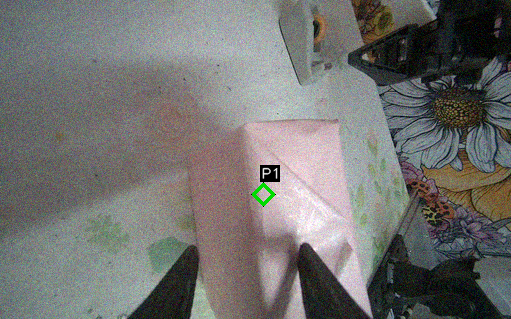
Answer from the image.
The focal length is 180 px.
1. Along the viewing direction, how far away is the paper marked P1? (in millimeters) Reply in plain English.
Looks like 83 millimetres.
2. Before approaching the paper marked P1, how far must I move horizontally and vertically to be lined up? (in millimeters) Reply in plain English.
Roughly 7 millimetres right and 35 millimetres up.
